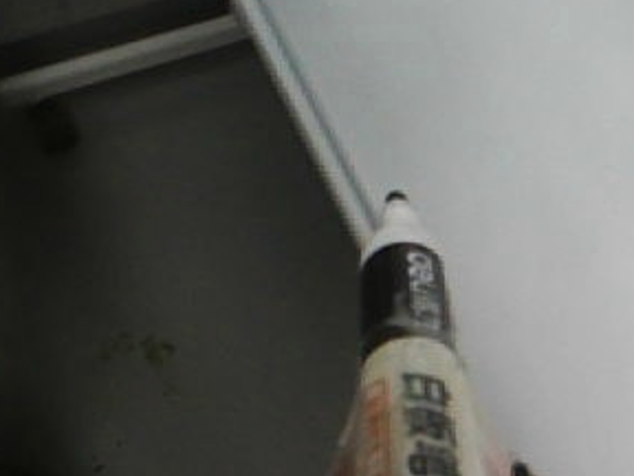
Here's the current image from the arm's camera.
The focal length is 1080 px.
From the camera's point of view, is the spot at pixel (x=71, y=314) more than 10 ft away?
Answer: nope
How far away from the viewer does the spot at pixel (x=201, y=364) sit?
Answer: approx. 4.0 ft
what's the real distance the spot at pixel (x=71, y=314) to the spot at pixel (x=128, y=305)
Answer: approx. 0.2 ft
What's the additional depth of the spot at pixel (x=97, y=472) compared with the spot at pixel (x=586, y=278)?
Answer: approx. 2.5 ft
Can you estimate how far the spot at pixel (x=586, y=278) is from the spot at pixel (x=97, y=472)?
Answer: approx. 2.8 ft
